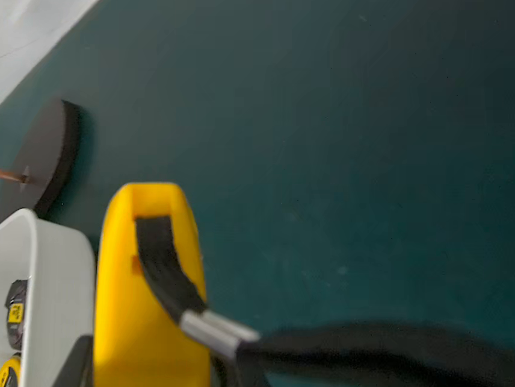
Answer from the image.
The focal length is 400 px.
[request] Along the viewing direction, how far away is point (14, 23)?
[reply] around 0.508 meters
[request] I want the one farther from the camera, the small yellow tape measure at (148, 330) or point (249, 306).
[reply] point (249, 306)
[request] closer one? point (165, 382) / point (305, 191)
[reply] point (165, 382)
